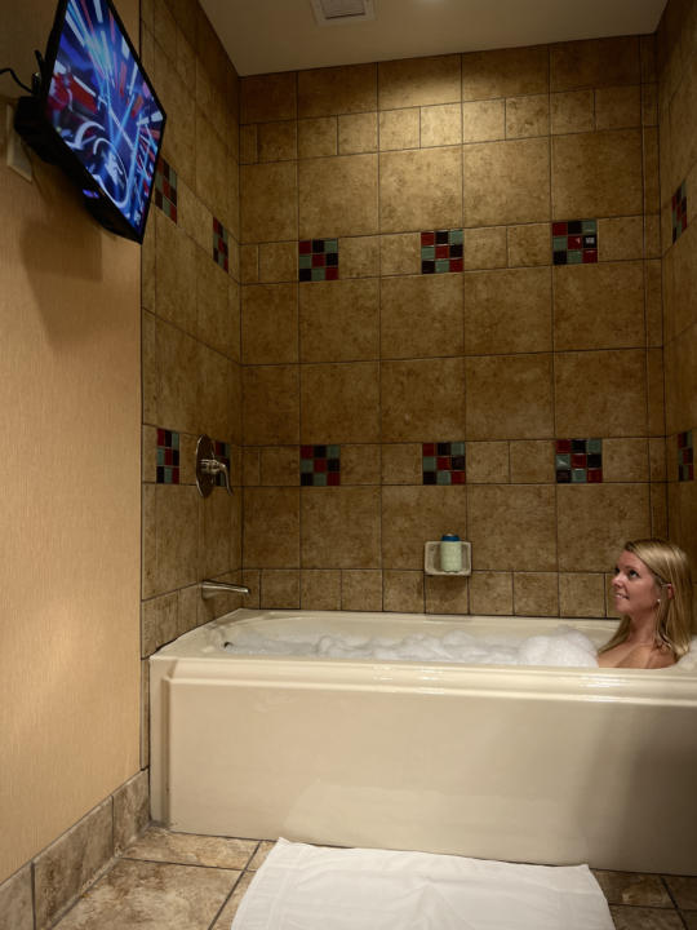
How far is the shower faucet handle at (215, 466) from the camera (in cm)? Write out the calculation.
Endpoints: (203, 434), (210, 496)
Actual size ≈ 23.5 cm
Apparent size = sqrt((210 - 203)^2 + (496 - 434)^2) = 62 px
Focal length ≈ 690 px
Depth = focal length * actual size / apparent size = 690 * 23.5 / 62 = 261.5 cm
